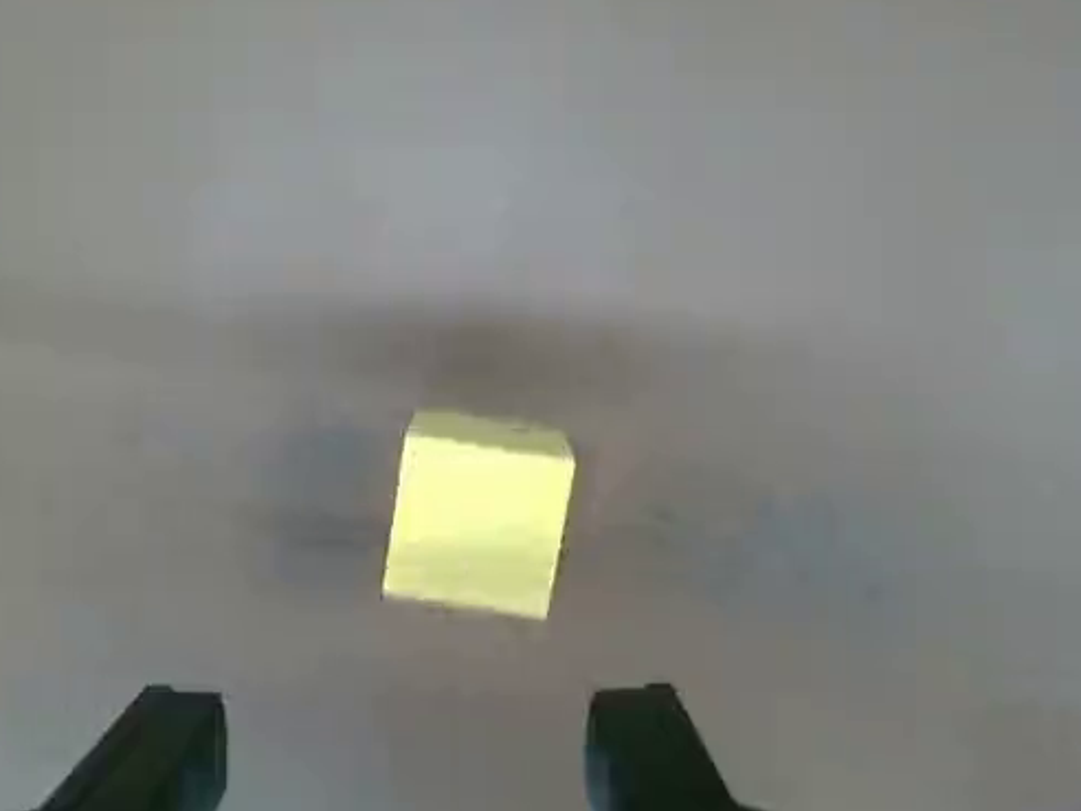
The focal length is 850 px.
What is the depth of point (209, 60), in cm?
34.0
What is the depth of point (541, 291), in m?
0.354
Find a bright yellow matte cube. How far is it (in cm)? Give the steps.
Location: (486, 484)
Edges: (396, 500), (563, 528)
Apparent span = √((563 − 396)² + (528 − 500)²) = 169 px
Physical span ≈ 6.1 cm
Depth = focal length × physical span ÷ apparent span = 850 × 6.1 ÷ 169 = 30.7 cm
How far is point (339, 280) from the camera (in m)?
0.355
